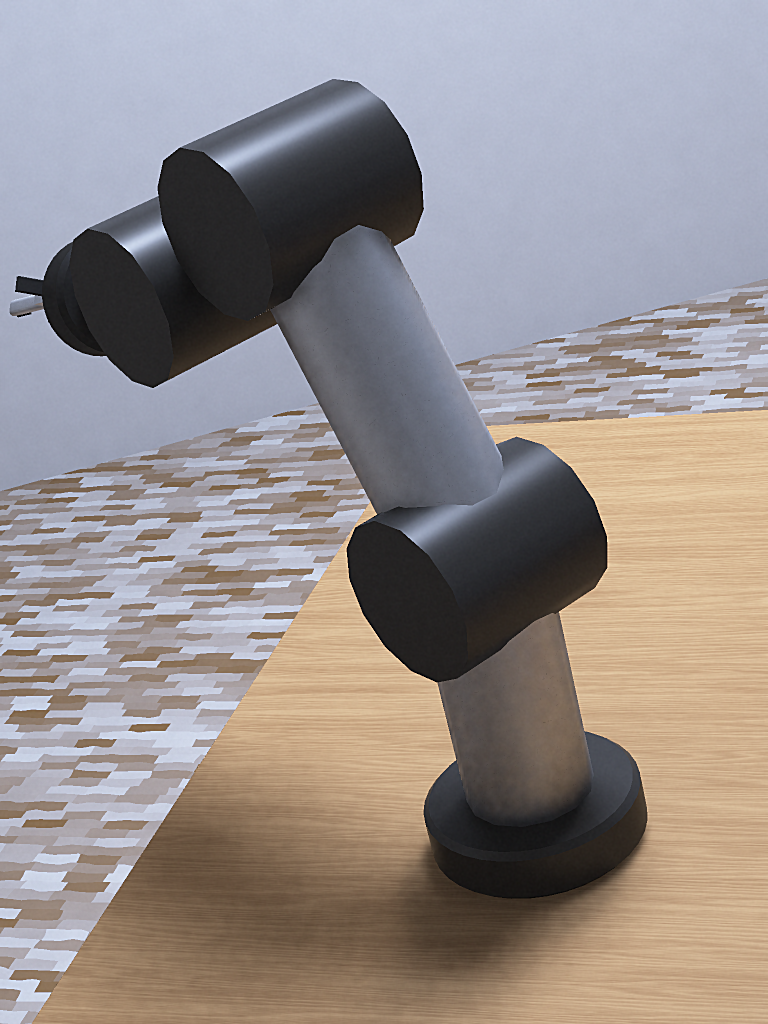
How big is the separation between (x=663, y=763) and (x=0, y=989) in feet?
5.539

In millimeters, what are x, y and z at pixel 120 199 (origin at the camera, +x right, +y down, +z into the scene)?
(-503, -596, 4087)

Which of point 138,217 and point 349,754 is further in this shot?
point 349,754

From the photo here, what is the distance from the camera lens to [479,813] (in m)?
1.298

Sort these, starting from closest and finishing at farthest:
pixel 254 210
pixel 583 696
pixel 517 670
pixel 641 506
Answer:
pixel 254 210 → pixel 517 670 → pixel 583 696 → pixel 641 506

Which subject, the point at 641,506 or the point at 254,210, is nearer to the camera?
the point at 254,210

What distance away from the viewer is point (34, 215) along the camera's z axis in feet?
13.357

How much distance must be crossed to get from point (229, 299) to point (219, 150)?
0.090 metres

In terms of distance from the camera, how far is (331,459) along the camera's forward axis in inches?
160.56

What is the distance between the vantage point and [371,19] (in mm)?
4028

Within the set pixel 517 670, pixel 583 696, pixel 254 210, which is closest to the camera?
pixel 254 210

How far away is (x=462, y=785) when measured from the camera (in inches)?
52.56

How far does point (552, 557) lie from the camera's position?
1.211 m

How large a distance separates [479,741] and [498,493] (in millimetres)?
155

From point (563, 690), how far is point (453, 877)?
138 mm

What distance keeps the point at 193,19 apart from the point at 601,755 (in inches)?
113.68

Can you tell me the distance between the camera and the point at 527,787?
1270 millimetres

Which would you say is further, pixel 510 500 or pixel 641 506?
pixel 641 506

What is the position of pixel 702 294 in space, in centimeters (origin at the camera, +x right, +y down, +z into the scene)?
(65.1, -44.5, 437.9)

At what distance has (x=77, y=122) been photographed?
13.163ft

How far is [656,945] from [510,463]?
0.938ft

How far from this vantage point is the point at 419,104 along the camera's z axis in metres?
4.112

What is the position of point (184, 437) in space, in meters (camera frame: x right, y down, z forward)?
(-0.402, -0.150, 4.312)
